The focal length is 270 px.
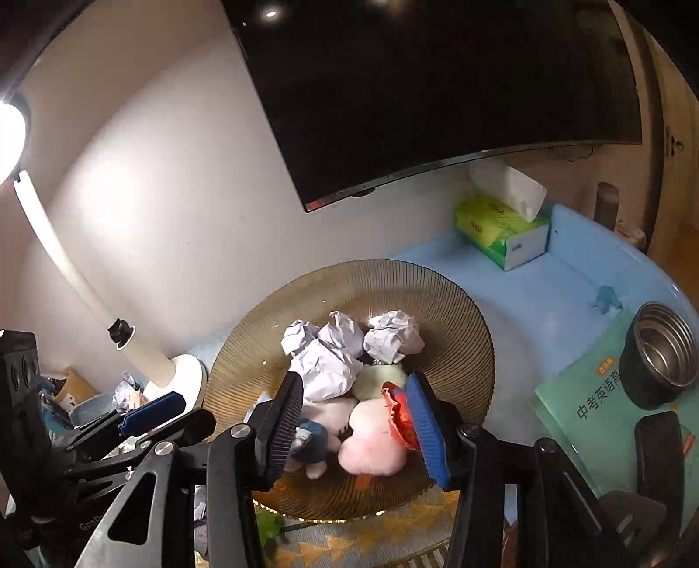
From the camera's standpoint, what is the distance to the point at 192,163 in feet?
0.842

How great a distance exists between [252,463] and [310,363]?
0.171 m

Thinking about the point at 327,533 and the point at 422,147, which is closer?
the point at 327,533

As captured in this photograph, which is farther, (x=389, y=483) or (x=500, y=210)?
(x=500, y=210)

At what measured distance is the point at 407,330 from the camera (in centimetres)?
23.8

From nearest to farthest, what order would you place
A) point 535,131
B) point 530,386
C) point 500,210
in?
point 530,386 → point 535,131 → point 500,210

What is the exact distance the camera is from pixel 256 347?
0.300 metres

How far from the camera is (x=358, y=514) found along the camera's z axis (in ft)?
0.434

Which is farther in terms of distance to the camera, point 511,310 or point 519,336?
point 511,310

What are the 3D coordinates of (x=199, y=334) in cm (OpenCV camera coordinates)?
(-25.7, 4.2, 39.9)

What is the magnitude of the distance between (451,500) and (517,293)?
0.857 feet

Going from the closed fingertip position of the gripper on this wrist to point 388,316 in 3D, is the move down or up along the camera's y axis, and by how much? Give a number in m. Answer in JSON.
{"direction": "up", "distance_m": 0.030}

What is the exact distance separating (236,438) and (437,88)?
31.3 cm

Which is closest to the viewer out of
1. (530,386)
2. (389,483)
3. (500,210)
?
(389,483)

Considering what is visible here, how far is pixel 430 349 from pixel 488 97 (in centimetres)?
29.5

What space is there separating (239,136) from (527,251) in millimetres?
416

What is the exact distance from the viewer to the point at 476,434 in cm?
7.1

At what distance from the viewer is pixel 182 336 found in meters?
0.390

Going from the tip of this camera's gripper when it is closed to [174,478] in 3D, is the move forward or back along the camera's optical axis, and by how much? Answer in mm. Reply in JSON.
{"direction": "back", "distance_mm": 78}

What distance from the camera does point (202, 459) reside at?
0.063 m

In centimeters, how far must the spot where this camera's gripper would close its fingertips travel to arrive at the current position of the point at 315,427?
10.4

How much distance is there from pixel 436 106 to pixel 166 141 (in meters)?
0.317

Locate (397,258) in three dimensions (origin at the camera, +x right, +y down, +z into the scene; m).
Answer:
(0.072, -0.082, 0.428)

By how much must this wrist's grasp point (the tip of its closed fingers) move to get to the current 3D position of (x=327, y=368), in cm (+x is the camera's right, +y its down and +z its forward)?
(-2.3, 1.4, 9.9)

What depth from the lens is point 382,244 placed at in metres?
0.416

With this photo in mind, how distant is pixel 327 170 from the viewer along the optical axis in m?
0.225

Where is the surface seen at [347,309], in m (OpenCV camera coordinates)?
(-0.006, 0.000, 0.320)
